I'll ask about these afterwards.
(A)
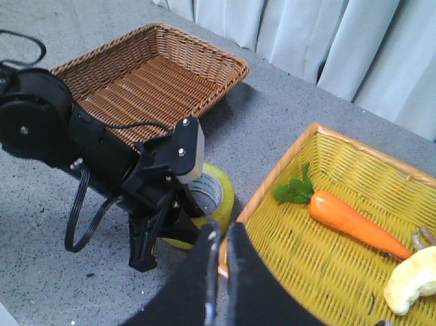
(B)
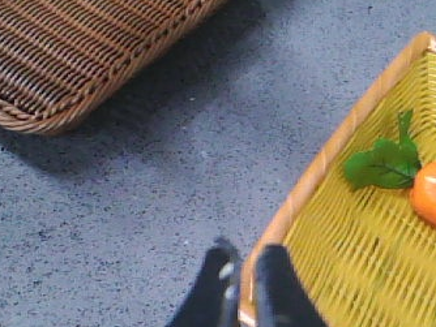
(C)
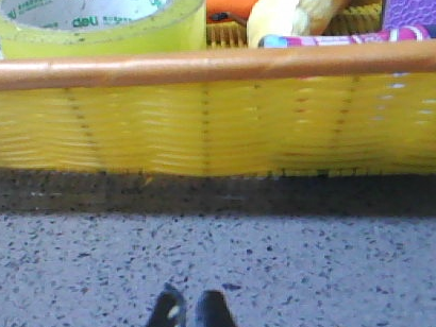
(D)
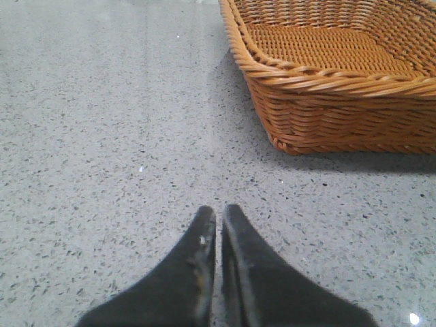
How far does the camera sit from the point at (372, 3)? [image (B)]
The camera depth at the point at (372, 3) is 614 mm.

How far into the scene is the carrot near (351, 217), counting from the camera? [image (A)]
The carrot near (351, 217) appears at a camera distance of 432 mm.

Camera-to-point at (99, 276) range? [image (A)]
Looking through the camera, the point at (99, 276) is about 396 mm away.

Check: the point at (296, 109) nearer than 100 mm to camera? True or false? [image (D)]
False

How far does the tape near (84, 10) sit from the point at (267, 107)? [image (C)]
The real-world distance between the point at (267, 107) and the tape near (84, 10) is approximately 161 mm.

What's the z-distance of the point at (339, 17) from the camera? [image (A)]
Looking through the camera, the point at (339, 17) is about 576 mm away.

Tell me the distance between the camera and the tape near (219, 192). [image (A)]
The camera is separated from the tape near (219, 192) by 443 mm.

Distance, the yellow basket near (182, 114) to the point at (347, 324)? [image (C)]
A straight line from the yellow basket near (182, 114) to the point at (347, 324) would be 86 mm long.

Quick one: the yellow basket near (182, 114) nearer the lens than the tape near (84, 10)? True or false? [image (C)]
True

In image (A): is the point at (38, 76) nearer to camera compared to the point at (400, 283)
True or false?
True

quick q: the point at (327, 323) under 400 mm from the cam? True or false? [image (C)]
True

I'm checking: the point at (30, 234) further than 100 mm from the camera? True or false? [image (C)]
True

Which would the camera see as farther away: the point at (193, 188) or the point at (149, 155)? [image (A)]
Comparing how far the point at (193, 188) and the point at (149, 155) are from the camera, the farther is the point at (193, 188).

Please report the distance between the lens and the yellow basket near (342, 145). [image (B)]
In camera coordinates, the yellow basket near (342, 145) has a depth of 428 mm.

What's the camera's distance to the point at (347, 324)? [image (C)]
The z-distance from the camera to the point at (347, 324) is 165 mm.

